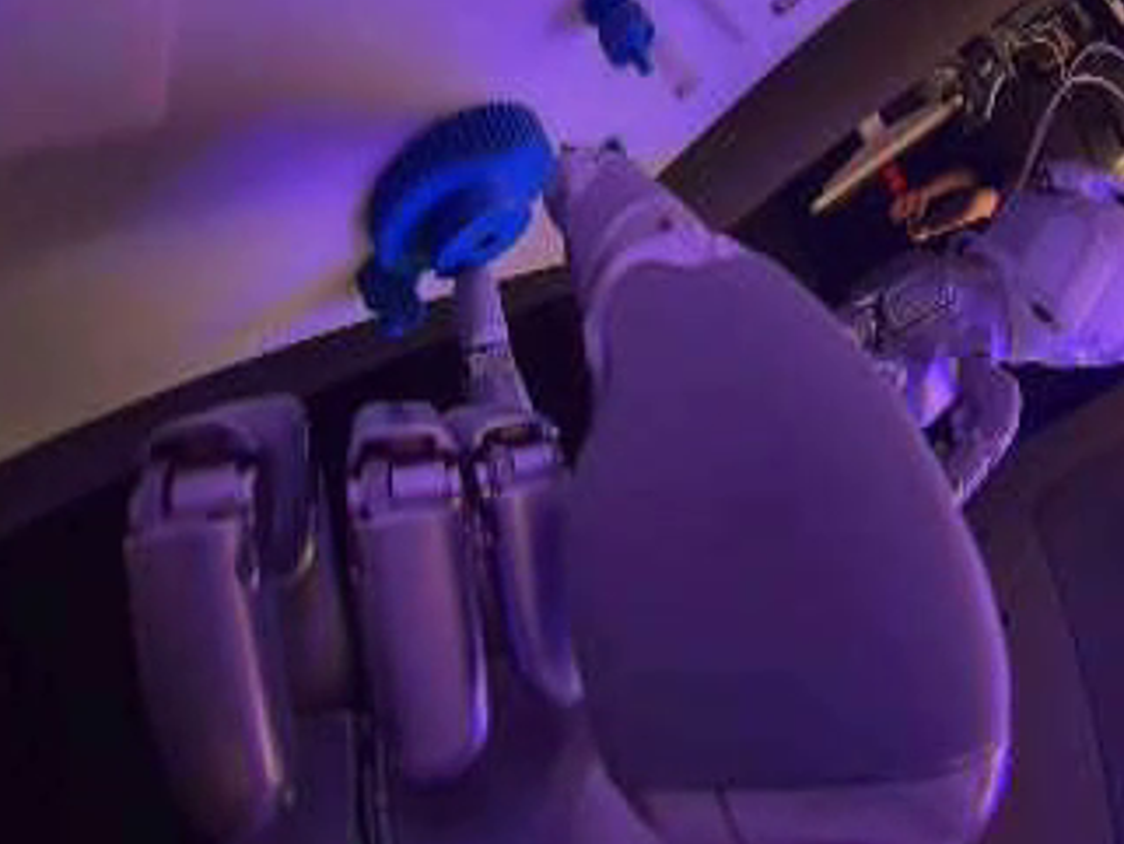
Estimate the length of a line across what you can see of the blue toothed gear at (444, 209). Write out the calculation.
Real size: about 7.9 cm
Opposite edges: (362, 292), (537, 116)
Apparent size = sqrt((537 - 362)^2 + (292 - 116)^2) = 248 px
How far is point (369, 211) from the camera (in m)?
0.128
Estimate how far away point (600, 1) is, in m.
0.106
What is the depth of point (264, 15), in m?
0.057
